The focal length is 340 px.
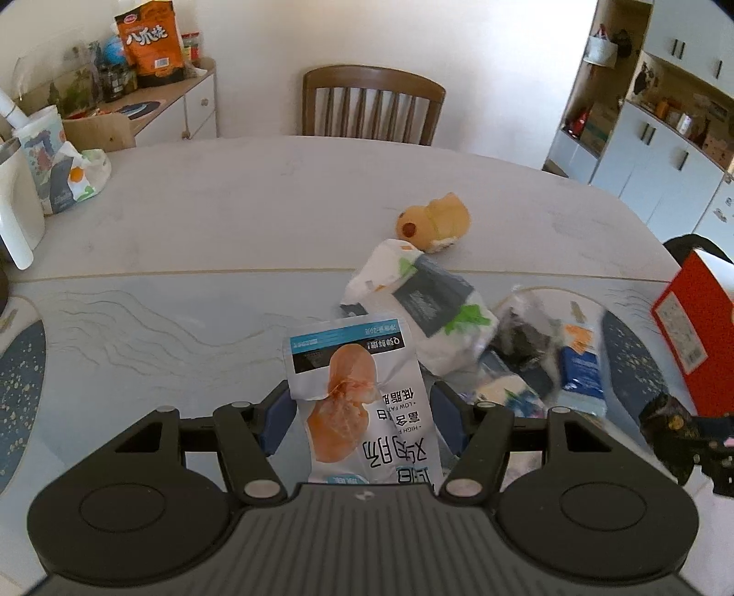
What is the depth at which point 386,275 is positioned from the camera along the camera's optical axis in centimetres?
24.7

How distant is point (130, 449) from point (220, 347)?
172 mm

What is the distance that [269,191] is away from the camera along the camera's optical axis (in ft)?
1.236

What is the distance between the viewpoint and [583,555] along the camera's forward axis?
35mm

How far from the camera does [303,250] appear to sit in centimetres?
31.5

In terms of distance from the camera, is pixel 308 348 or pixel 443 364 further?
pixel 443 364

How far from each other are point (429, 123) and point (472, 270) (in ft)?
2.952

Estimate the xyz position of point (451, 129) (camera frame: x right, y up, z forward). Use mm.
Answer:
(319, 642, 1113)

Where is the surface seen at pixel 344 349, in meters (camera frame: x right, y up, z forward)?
(-0.009, -0.020, 0.152)

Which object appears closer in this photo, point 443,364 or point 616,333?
point 443,364

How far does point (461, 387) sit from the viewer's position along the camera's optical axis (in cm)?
23.8

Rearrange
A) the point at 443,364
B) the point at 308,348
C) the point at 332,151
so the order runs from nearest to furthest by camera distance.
the point at 308,348 < the point at 443,364 < the point at 332,151

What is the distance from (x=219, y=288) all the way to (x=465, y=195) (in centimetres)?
33.3

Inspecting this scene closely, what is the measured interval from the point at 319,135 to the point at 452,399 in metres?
1.130

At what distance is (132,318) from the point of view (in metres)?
0.236

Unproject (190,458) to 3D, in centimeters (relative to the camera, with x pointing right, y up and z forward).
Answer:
(-10.7, -9.5, 17.5)

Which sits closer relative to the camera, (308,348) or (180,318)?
(308,348)

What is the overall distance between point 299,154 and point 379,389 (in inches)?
15.97

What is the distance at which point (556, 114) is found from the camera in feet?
3.486

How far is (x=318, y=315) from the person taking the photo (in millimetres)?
267

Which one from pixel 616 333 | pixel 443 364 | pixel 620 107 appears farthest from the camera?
pixel 620 107

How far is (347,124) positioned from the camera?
1048 millimetres

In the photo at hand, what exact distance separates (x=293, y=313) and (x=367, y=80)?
3.172ft
